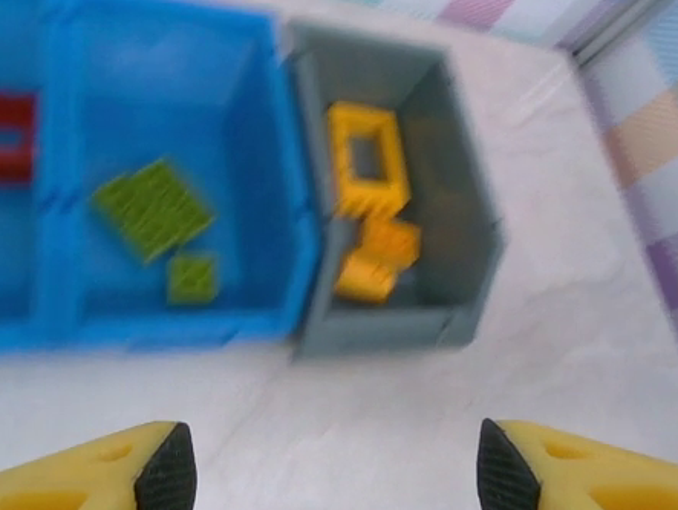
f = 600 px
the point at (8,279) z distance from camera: 15.8 inches.
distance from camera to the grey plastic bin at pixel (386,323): 17.7 inches.
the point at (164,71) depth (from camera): 18.9 inches.
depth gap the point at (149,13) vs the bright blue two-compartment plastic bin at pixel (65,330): 2.8 inches.
